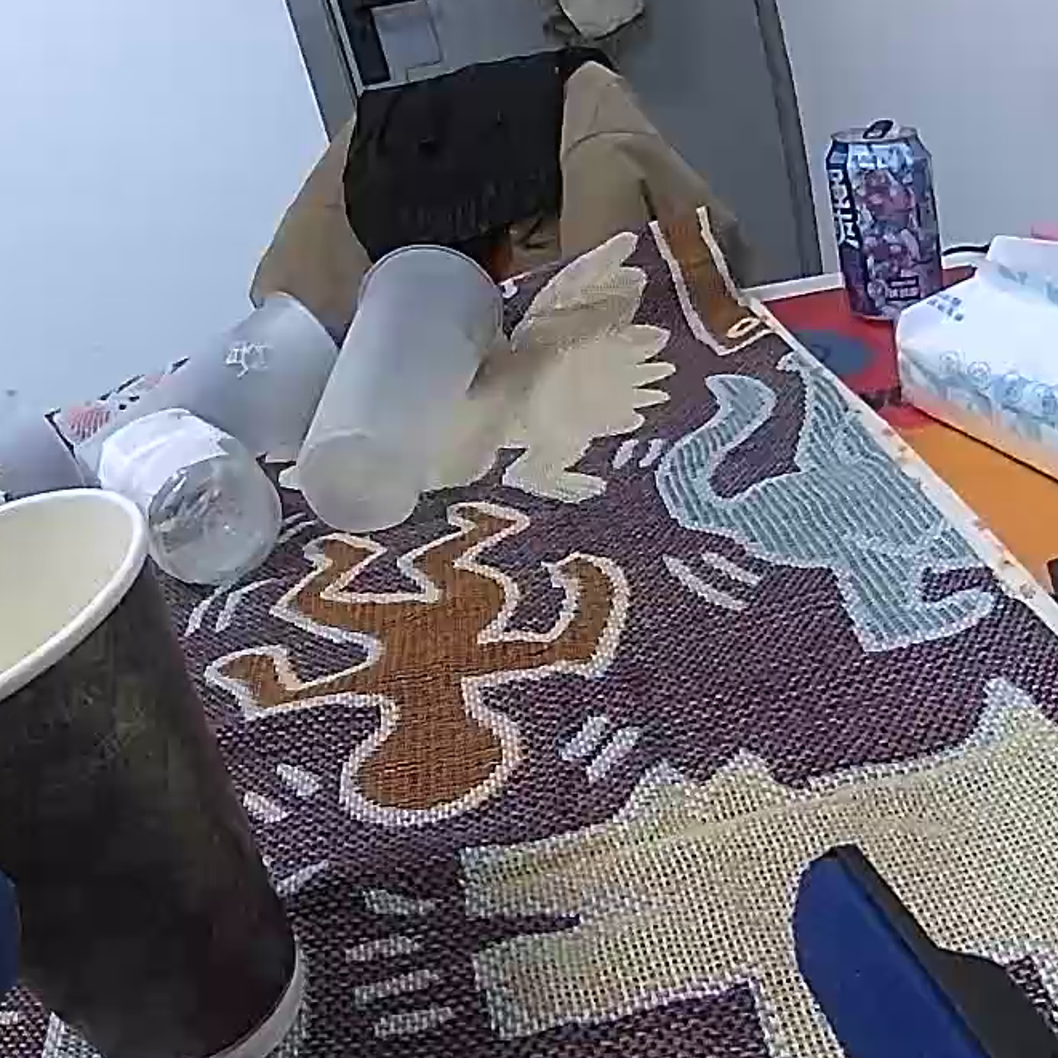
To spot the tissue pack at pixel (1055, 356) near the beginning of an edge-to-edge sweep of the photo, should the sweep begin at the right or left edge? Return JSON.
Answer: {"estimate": "right"}
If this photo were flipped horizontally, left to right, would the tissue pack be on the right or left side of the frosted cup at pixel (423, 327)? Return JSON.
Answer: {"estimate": "left"}
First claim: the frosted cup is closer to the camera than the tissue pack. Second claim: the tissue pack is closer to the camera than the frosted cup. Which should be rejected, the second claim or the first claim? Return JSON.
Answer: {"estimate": "the first claim"}
